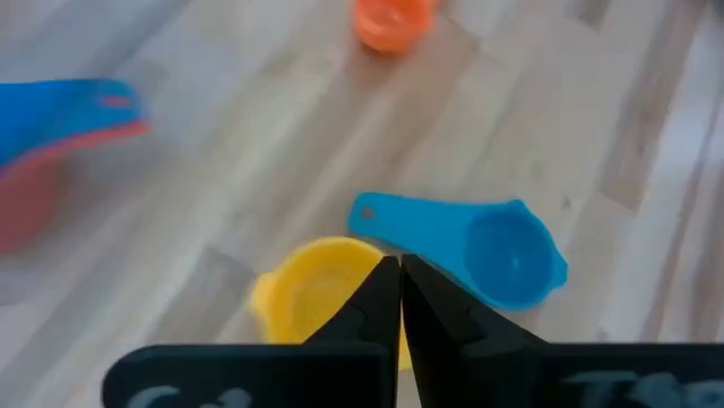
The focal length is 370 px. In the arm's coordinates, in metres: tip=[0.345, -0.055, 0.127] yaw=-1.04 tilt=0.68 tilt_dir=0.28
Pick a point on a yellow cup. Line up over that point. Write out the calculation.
Yellow cup: at (302, 292)
Where the gripper would land: (341, 300)
Offset right in the image ~ -0.025 m
Offset up in the image ~ 0.004 m
Image right, in the arm's axes = (cos(yaw), sin(yaw)) = (cos(-1.04), sin(-1.04)) = (0.506, -0.862)
Image up, in the arm's axes = (-sin(yaw), cos(yaw)) = (0.862, 0.506)
Move = offset right * image right + offset up * image up = -0.025 * (0.506, -0.862) + 0.004 * (0.862, 0.506) = (-0.009, 0.024) m
Goal = tip + move = (0.345, -0.055) + (-0.009, 0.024) = (0.336, -0.031) m
Length of the move = sqrt((-0.009)**2 + 0.024**2) = 0.026 m
Lined up already (within 0.02 m)? 0.026 >= 0.02, so no
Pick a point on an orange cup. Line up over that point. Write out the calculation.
Orange cup: at (393, 22)
Where the gripper would land: (341, 300)
Offset right in the image ~ 0.033 m
Offset up in the image ~ 0.206 m
Image right, in the arm's axes = (cos(yaw), sin(yaw)) = (cos(-1.04), sin(-1.04)) = (0.506, -0.862)
Image up, in the arm's axes = (-sin(yaw), cos(yaw)) = (0.862, 0.506)
Move = offset right * image right + offset up * image up = 0.033 * (0.506, -0.862) + 0.206 * (0.862, 0.506) = (0.194, 0.076) m
Goal = tip + move = (0.345, -0.055) + (0.194, 0.076) = (0.539, 0.021) m
Length of the move = sqrt(0.194**2 + 0.076**2) = 0.208 m
Lined up already (within 0.02 m)? 0.208 >= 0.02, so no
